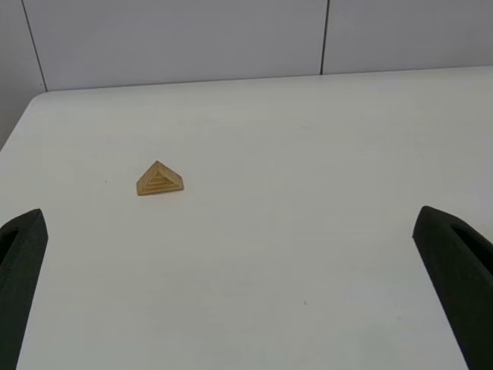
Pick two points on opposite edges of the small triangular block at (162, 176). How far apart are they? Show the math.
Real size ≈ 4.3 cm
Opposite edges: (137, 180), (178, 174)
Size in the image = √((178 − 137)² + (180 − 174)²) = 41 px
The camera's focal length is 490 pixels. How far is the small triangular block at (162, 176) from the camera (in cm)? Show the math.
Depth = focal length × real size ÷ size in the image = 490 × 4.3 ÷ 41 = 51.4 cm
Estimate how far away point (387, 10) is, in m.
0.645
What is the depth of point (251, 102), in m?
0.651
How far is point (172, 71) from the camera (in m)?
0.700
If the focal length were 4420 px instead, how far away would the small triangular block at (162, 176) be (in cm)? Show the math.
Depth = focal length × real size ÷ size in the image = 4420 × 4.3 ÷ 41 = 463.6 cm
